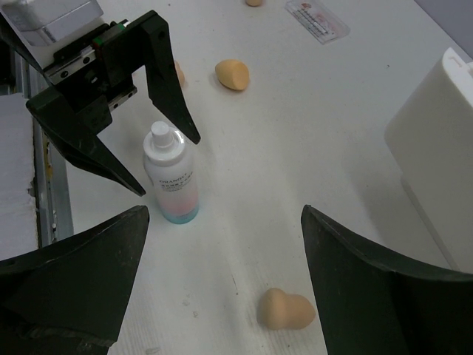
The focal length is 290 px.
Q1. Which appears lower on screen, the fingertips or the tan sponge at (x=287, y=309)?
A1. the tan sponge at (x=287, y=309)

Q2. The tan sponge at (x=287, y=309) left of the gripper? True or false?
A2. false

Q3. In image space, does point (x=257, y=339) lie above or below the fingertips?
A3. below

